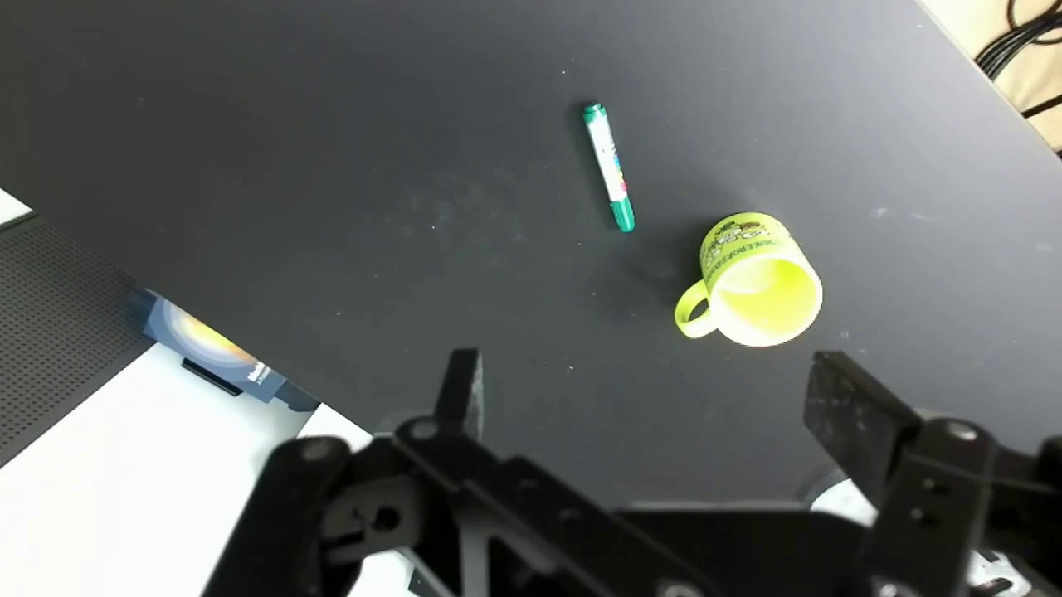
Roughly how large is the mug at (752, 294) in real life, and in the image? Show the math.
True size ≈ 11.3 cm
Opposite edges: (734, 341), (782, 224)
Apparent size = √((782 - 734)² + (341 - 224)²) = 126 px
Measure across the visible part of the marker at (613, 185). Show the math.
True size ≈ 12.1 cm
Opposite edges: (591, 103), (626, 231)
Apparent size = √((626 - 591)² + (231 - 103)²) = 133 px
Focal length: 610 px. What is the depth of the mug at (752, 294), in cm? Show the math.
Distance from the camera = focal length · true size / apparent size = 610 · 11.3 / 126 = 54.7 cm
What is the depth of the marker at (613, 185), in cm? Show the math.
Distance from the camera = focal length · true size / apparent size = 610 · 12.1 / 133 = 55.5 cm
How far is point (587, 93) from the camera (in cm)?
53.0
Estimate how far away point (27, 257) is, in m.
1.120
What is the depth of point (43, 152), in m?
0.626
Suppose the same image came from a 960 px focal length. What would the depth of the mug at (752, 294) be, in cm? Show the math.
Distance from the camera = focal length · true size / apparent size = 960 · 11.3 / 126 = 86.1 cm
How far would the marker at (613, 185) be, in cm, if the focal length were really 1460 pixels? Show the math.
Distance from the camera = focal length · true size / apparent size = 1460 · 12.1 / 133 = 132.8 cm
